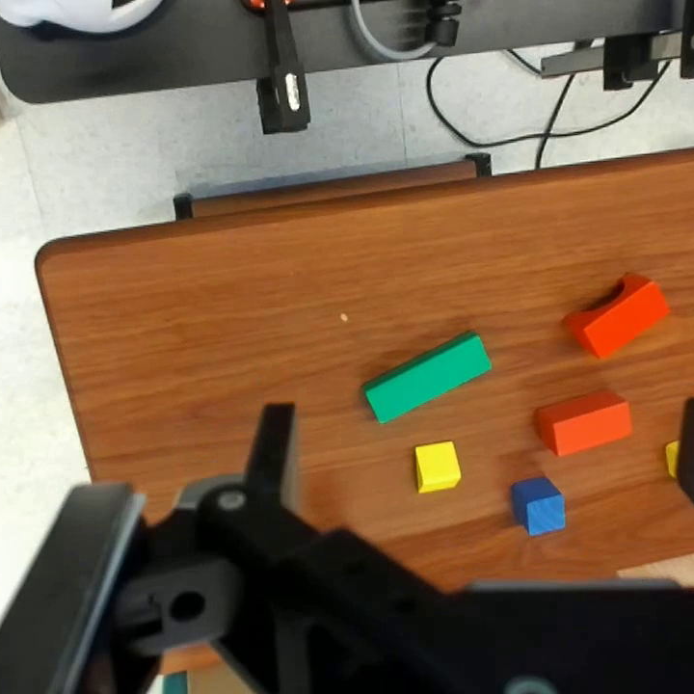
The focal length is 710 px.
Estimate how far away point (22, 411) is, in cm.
122.6
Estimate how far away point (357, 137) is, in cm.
120.1
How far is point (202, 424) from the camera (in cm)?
50.6
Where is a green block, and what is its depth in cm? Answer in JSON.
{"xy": [408, 387], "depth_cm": 51.8}
